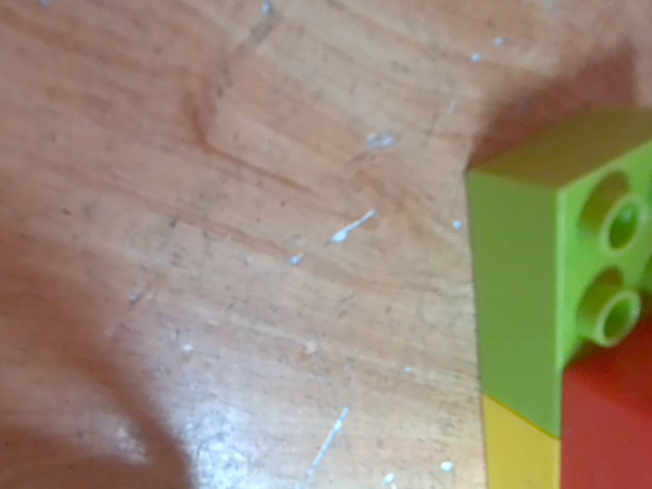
Q1. Please tell me the depth of the surface at <297, 305> as seen from the camera. Give it in centimetres. Leave out the unit.
A1. 9.8

Q2. distance from camera to the surface at <266, 157>? Give it in centimetres. Leave out the unit.
A2. 8.8

Q3. Looking at this photo, what's the depth of the surface at <458, 41>? Give it in centimetres. Leave out the unit.
A3. 10.3

Q4. If I drew a straight line from the surface at <266, 157> to the surface at <458, 41>, how long would it be? Give it in centimetres. Leave out the unit.
A4. 3.8

Q5. Give the depth of the surface at <357, 301> relative to the camera. Give it in centimetres. Leave out the unit.
A5. 10.5

Q6. the surface at <261, 96> vs the surface at <482, 301>, which is further away
A6. surface at <482, 301>

